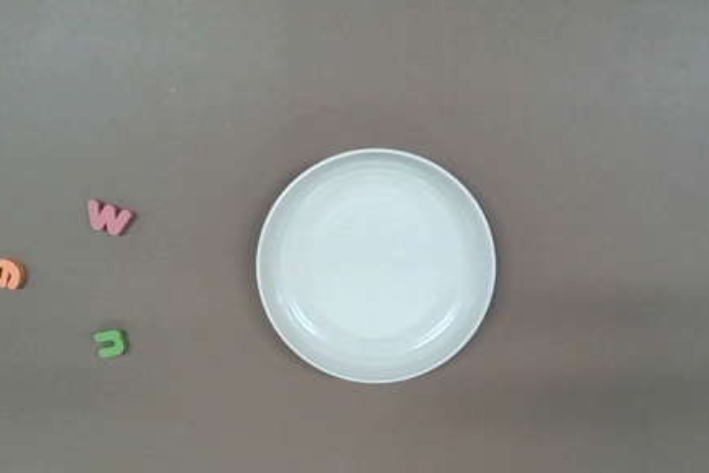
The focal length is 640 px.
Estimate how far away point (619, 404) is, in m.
0.584
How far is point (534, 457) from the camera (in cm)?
59.7
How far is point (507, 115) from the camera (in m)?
0.519
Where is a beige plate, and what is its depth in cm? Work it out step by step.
Position in the image: (375, 266)
Opposite edges: (255, 266), (496, 266)
Size in the image = 496 - 255 = 241 px
True size ≈ 20.1 cm
Depth = focal length · true size / size in the image = 640 · 20.1 / 241 = 53.4 cm
